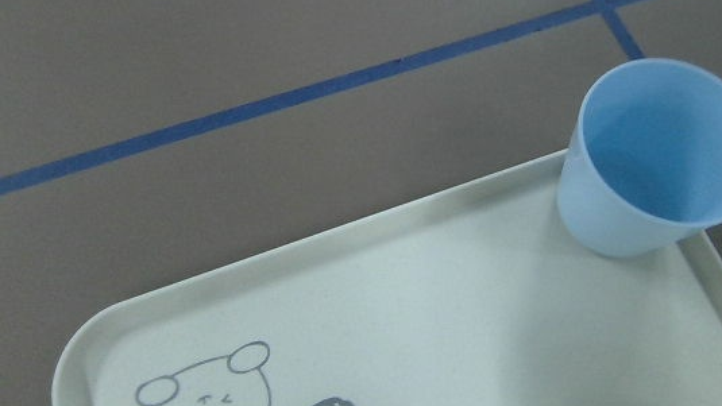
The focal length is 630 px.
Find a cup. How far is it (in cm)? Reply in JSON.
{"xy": [667, 153], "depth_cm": 30.5}
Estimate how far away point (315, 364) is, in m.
0.286
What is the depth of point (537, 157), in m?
0.340
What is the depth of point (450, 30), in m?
0.373
